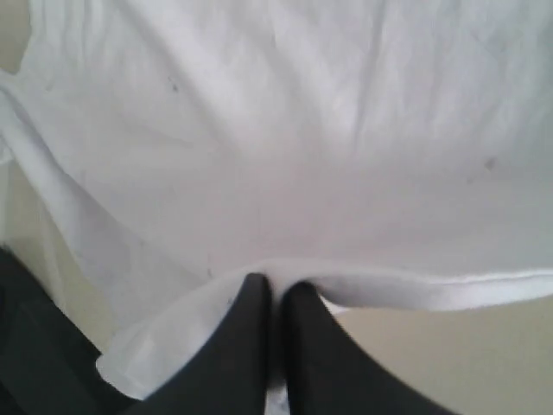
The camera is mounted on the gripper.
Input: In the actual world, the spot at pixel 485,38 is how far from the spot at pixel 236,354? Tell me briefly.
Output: Looks like 164 millimetres.
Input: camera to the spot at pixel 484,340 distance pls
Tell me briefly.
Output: 182 millimetres or so.
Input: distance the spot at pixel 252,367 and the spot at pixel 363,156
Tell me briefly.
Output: roughly 153 millimetres
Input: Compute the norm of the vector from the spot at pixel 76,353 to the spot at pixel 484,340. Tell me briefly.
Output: roughly 339 millimetres
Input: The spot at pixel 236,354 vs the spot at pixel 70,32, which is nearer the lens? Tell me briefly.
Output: The spot at pixel 236,354 is nearer the lens.
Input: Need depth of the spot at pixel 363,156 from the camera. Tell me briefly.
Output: Approximately 211 millimetres.
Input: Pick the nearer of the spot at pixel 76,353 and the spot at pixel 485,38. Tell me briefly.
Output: The spot at pixel 485,38 is closer to the camera.
